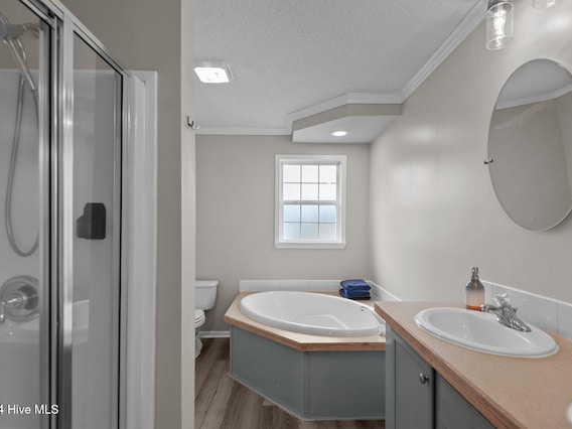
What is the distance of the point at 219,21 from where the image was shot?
1715 mm

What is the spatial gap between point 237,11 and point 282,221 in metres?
2.41

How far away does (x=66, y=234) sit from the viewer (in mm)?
942

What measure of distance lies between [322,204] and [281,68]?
1889mm

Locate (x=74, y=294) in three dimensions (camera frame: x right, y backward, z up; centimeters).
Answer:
(-72, -102, -27)

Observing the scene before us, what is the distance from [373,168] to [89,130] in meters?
2.99

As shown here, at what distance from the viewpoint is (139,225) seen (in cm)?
130

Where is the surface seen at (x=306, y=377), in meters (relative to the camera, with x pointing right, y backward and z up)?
(0.15, -2.13, -1.17)

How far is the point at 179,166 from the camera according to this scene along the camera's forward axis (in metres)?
1.35

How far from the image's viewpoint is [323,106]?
9.41ft

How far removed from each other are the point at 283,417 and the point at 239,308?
105 cm

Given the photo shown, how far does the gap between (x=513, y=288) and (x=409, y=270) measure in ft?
3.73

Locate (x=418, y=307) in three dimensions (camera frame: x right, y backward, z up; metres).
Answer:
(0.66, -1.47, -0.46)

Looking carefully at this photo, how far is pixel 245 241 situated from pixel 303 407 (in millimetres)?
1946

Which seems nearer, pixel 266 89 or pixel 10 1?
pixel 10 1

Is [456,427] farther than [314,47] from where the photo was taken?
No

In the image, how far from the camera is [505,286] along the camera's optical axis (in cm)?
141

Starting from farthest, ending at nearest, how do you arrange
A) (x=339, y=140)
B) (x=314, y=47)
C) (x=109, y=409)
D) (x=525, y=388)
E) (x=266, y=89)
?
(x=339, y=140) → (x=266, y=89) → (x=314, y=47) → (x=109, y=409) → (x=525, y=388)

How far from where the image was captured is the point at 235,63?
218cm

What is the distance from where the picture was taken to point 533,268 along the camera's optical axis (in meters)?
1.26

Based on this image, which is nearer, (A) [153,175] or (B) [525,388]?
(B) [525,388]

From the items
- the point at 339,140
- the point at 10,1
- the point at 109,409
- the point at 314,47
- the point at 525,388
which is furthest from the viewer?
the point at 339,140

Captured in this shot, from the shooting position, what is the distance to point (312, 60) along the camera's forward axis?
2.13 metres
